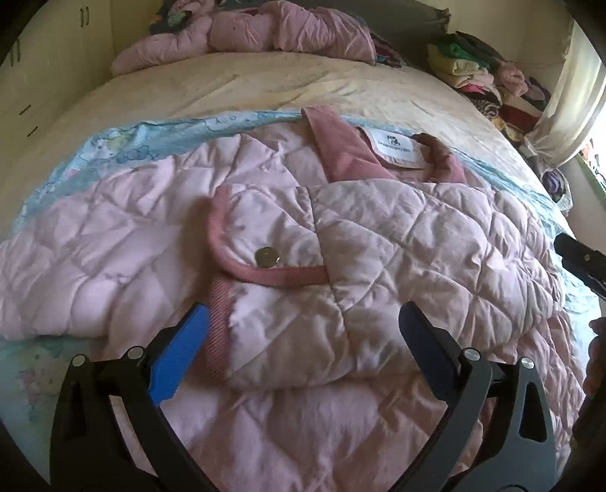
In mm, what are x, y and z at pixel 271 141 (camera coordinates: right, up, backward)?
(-33, 107, -230)

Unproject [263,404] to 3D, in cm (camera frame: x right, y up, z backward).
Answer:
(-2.1, -9.0, -10.4)

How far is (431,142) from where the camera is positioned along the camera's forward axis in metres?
0.287

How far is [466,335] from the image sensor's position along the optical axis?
0.377 feet

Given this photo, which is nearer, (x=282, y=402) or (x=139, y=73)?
(x=282, y=402)

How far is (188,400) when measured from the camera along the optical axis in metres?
0.097

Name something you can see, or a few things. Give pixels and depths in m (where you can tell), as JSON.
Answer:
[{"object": "pale pink quilted jacket", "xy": [287, 265], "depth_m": 0.146}, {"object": "crumpled pink garment", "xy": [264, 30]}, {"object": "beige bedspread", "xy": [264, 87], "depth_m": 0.445}, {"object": "metal snap button", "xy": [267, 257], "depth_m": 0.147}]

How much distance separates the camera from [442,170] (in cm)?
24.9

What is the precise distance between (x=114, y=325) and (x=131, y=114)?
521 mm

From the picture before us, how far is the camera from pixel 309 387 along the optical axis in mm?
112

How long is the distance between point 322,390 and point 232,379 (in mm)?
50

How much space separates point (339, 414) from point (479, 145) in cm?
68.1

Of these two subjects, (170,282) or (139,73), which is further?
(139,73)

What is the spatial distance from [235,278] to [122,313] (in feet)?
0.281

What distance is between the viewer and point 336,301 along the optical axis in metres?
0.129

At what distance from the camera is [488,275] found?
0.139m

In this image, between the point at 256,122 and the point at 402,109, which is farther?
the point at 402,109

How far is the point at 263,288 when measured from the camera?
0.448 ft
